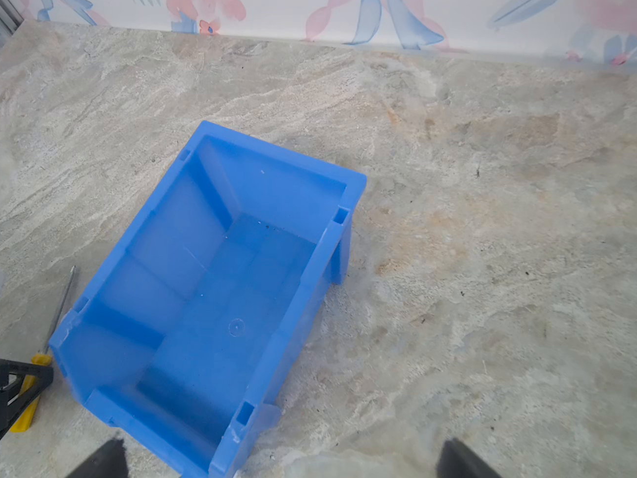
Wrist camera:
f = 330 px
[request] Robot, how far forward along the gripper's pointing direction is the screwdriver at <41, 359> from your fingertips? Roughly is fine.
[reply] 0.21 m
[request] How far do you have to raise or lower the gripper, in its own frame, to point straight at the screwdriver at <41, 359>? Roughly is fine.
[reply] down 0.15 m
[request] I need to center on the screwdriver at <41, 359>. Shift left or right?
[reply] left
